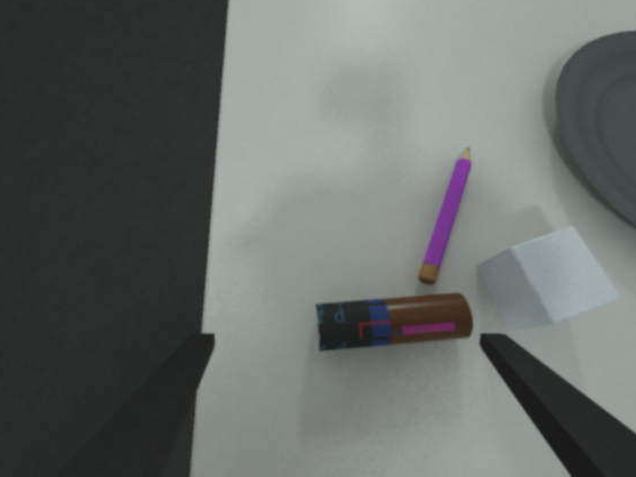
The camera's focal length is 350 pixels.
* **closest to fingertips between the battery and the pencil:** The battery.
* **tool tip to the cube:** 0.10 m.
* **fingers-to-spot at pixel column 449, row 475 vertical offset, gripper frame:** 0.09 m down.
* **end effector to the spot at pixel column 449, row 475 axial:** 0.03 m.
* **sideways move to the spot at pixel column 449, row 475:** 0.05 m right.
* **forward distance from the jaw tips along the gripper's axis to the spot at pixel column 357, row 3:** 0.21 m.
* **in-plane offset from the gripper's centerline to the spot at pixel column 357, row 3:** 0.03 m right, 0.15 m up.
